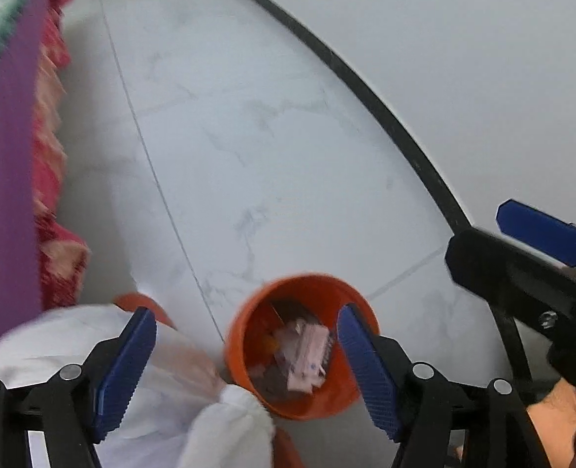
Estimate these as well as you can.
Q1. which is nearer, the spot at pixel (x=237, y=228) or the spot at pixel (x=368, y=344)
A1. The spot at pixel (x=368, y=344).

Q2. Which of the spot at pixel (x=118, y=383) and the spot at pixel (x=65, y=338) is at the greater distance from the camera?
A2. The spot at pixel (x=65, y=338).

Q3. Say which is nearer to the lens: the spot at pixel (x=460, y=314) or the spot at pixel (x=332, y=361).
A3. The spot at pixel (x=332, y=361).

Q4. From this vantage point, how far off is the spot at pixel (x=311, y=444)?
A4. 23.2 inches.

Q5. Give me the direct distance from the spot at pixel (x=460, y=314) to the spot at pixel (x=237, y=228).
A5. 27.7 inches.

